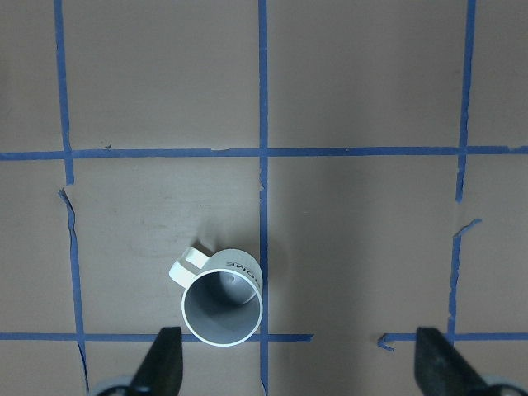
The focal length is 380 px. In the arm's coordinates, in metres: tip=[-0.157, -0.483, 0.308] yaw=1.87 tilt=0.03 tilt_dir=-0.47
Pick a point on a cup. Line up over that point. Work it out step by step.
Cup: pixel (223, 282)
Where the gripper would land: (281, 213)
Offset right in the picture ≈ -0.073 m
Offset up in the picture ≈ -0.088 m
Picture right, in the arm's axes = (cos(yaw), sin(yaw)) = (cos(1.87), sin(1.87)) = (-0.295, 0.956)
Picture up, in the arm's axes = (-sin(yaw), cos(yaw)) = (-0.956, -0.295)
Move = offset right * picture right + offset up * picture up = -0.073 * (-0.295, 0.956) + (-0.088) * (-0.956, -0.295) = (0.106, -0.044) m
Goal = tip + move = (-0.157, -0.483) + (0.106, -0.044) = (-0.051, -0.527) m
Length of the move = sqrt(0.106^2 + (-0.044)^2) = 0.115 m
Lined up before moving (within 0.02 m)? 0.115 >= 0.02, so no
